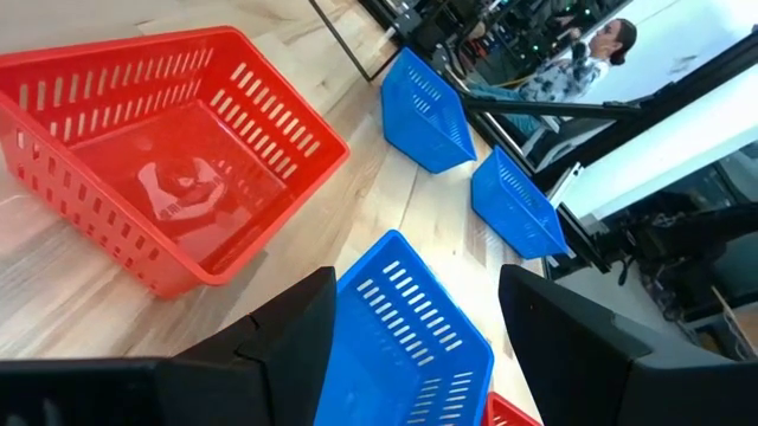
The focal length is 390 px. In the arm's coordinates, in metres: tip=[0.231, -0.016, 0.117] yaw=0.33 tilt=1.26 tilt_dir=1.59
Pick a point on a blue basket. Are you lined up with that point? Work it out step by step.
Blue basket: pixel (408, 331)
Where the gripper would land if lowered vertically: (206, 404)
Offset right in the image ≈ 0.120 m
Offset up in the image ≈ 0.073 m
Image right, in the arm's axes = (cos(yaw), sin(yaw)) = (cos(0.33), sin(0.33)) = (0.946, 0.324)
Image up, in the arm's axes = (-sin(yaw), cos(yaw)) = (-0.324, 0.946)
Move = offset right × image right + offset up × image up = 0.120 × (0.946, 0.324) + 0.073 × (-0.324, 0.946) = (0.090, 0.108) m
New position = tip + move = (0.231, -0.016) + (0.090, 0.108) = (0.321, 0.092) m
Distance to move = √(0.090² + 0.108²) = 0.141 m
Lined up (within 0.02 m)? 0.141 ≥ 0.02, so no
